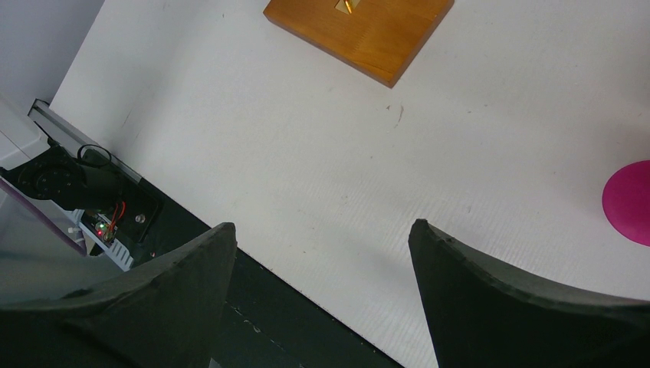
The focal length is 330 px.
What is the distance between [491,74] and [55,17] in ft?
2.426

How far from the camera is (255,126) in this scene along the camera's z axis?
17.35 inches

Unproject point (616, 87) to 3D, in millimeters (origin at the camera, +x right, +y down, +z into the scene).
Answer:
(270, -92, 304)

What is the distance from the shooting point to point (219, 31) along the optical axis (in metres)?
0.495

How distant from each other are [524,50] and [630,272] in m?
0.228

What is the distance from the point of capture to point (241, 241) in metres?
0.418

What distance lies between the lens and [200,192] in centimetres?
45.5

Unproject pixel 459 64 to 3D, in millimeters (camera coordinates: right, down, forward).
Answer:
(146, -133, 359)

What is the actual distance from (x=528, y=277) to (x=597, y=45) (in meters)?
0.351

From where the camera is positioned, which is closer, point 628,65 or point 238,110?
point 628,65

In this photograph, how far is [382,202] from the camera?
1.194 feet

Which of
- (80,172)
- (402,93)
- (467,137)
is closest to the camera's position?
(467,137)

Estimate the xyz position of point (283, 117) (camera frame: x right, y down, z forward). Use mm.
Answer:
(-54, -89, 428)

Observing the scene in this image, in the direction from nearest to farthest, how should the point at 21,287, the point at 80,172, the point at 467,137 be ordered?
the point at 467,137 → the point at 80,172 → the point at 21,287

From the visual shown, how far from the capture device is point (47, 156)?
1.298ft

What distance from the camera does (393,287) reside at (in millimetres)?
344

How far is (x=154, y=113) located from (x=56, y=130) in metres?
0.240

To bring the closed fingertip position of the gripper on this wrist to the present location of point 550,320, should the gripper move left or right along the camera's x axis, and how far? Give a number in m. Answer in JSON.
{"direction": "right", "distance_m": 0.040}

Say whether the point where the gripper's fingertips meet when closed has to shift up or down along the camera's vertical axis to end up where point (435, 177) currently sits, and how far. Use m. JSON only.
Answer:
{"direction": "up", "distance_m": 0.028}

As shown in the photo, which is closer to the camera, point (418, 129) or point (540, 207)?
point (540, 207)

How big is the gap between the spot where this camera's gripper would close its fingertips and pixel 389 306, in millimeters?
230

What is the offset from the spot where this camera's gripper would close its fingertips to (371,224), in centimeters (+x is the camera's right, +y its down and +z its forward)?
(5.1, 2.3, 21.5)

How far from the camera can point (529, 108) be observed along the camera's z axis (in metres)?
0.327

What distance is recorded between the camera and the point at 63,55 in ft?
2.088

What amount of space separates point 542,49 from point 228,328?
467 mm

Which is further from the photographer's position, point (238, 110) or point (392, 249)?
point (238, 110)

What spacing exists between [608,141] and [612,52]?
0.286ft
